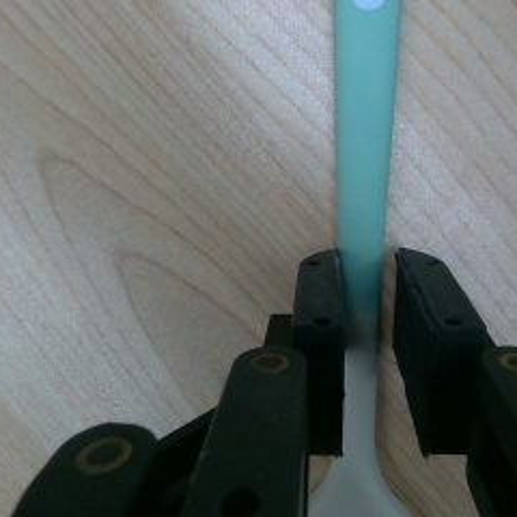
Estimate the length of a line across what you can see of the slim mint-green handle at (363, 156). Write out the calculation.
True size ~ 1.2 cm
Opposite edges: (337, 156), (388, 156)
Size in the image = 388 - 337 = 51 px
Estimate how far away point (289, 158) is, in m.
0.110
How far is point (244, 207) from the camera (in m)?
0.112
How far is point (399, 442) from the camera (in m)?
0.111
